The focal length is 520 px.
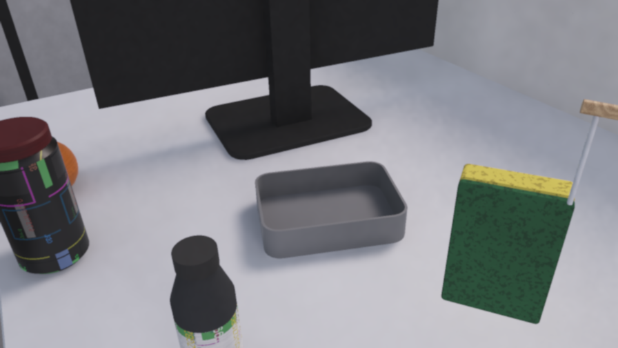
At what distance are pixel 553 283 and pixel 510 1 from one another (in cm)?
50.9

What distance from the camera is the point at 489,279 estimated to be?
1.154ft

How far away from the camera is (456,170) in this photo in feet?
2.153

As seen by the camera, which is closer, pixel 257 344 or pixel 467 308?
pixel 257 344

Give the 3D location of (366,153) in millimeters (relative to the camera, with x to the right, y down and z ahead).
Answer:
(78, -28, 698)

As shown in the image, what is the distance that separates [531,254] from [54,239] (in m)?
0.417

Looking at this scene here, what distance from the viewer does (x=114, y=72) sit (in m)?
0.639

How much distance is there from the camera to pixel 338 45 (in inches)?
29.65

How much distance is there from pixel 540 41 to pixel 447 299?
0.569 meters

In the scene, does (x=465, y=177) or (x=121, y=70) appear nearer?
(x=465, y=177)

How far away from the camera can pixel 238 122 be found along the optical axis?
2.499 feet

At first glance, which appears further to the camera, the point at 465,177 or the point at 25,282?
the point at 25,282

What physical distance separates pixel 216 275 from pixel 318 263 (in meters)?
0.191

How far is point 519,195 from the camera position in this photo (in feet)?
1.020

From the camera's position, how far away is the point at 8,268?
0.521 meters

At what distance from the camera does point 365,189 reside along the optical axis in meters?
0.620

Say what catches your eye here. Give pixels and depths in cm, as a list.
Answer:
- bottle (203, 297): 33.7 cm
- sponge (505, 241): 33.1 cm
- tray (327, 206): 59.4 cm
- monitor (247, 50): 69.8 cm

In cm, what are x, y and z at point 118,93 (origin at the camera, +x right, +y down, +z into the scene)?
(-24.2, -10.2, 65.4)
